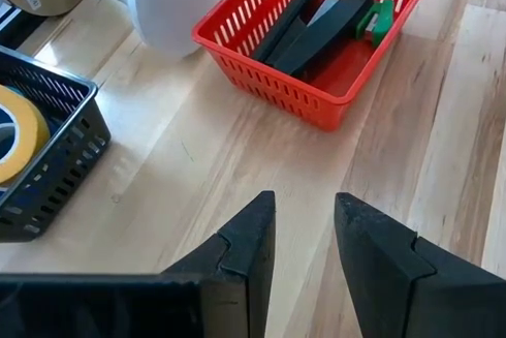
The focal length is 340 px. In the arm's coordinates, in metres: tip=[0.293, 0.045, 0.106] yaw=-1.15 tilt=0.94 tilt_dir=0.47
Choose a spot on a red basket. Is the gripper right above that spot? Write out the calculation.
Red basket: pixel (283, 80)
Spot straight below the gripper: (303, 284)
Offset right in the image ≈ -0.008 m
Offset up in the image ≈ 0.109 m
Image right, in the arm's axes = (cos(yaw), sin(yaw)) = (cos(-1.15), sin(-1.15)) = (0.408, -0.913)
Image up, in the arm's axes = (-sin(yaw), cos(yaw)) = (0.913, 0.408)
Move = offset right × image right + offset up × image up = -0.008 × (0.408, -0.913) + 0.109 × (0.913, 0.408) = (0.096, 0.052) m
New position = tip + move = (0.293, 0.045) + (0.096, 0.052) = (0.389, 0.097) m
Length of the move = √(0.096² + 0.052²) = 0.109 m
Lined up (within 0.02 m)? 0.109 ≥ 0.02, so no
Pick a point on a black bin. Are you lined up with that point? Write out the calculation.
Black bin: pixel (56, 173)
Spot straight below the gripper: (303, 284)
Offset right in the image ≈ -0.152 m
Offset up in the image ≈ 0.060 m
Image right, in the arm's axes = (cos(yaw), sin(yaw)) = (cos(-1.15), sin(-1.15)) = (0.408, -0.913)
Image up, in the arm's axes = (-sin(yaw), cos(yaw)) = (0.913, 0.408)
Move = offset right × image right + offset up × image up = -0.152 × (0.408, -0.913) + 0.060 × (0.913, 0.408) = (-0.007, 0.163) m
New position = tip + move = (0.293, 0.045) + (-0.007, 0.163) = (0.286, 0.208) m
Length of the move = √((-0.007)² + 0.163²) = 0.163 m
Lined up (within 0.02 m)? 0.163 ≥ 0.02, so no
